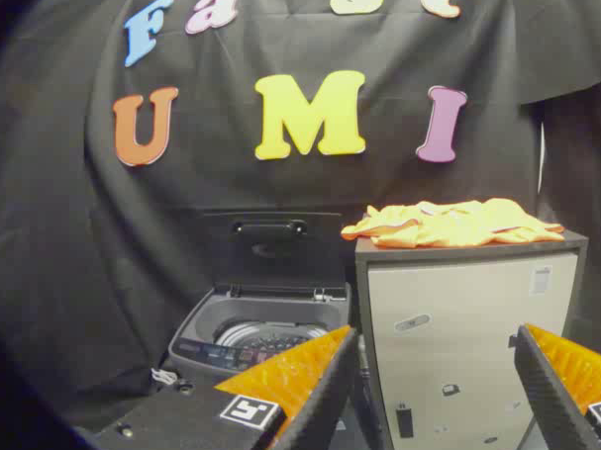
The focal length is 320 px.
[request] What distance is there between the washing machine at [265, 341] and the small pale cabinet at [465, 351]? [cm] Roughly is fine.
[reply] ~49 cm.
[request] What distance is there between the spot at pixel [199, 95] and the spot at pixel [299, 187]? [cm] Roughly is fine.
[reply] ~54 cm.
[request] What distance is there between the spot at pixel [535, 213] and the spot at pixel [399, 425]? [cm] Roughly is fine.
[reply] ~89 cm.
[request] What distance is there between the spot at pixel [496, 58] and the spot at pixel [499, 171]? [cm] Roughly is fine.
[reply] ~50 cm.
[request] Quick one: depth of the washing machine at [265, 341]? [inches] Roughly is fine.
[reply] ~30 in.
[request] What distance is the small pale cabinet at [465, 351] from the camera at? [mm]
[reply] ~463 mm.
